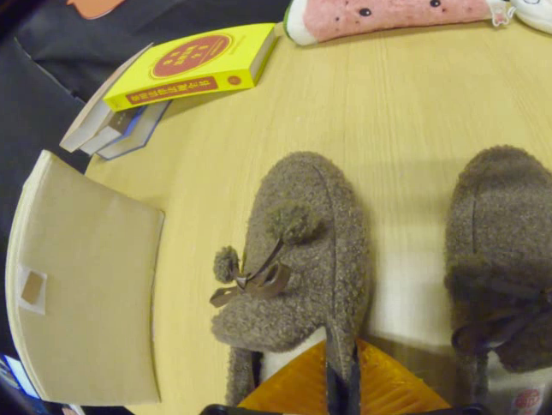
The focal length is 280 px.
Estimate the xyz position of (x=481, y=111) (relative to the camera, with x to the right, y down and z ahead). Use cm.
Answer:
(17.1, -10.3, 17.9)

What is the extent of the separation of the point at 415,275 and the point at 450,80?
0.741ft

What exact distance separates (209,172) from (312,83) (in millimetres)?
164

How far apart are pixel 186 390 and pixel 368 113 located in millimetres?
358

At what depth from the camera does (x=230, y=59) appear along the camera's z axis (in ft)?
1.11

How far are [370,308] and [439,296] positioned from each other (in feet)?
0.15

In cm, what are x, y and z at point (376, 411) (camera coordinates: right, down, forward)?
(2.7, 8.0, 6.4)

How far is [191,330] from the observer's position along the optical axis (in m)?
0.23

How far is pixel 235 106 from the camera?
1.111 feet

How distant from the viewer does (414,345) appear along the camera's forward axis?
0.13 m

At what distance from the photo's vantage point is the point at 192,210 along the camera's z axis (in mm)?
286

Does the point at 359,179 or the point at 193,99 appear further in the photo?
the point at 193,99

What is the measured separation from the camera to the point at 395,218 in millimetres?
176

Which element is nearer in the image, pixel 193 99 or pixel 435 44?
pixel 435 44

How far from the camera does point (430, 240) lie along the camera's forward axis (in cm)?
15.8

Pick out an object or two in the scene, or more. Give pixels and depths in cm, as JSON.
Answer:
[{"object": "bench", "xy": [415, 115], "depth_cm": 20.8}]

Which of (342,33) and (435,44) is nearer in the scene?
(435,44)

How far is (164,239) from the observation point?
294 mm
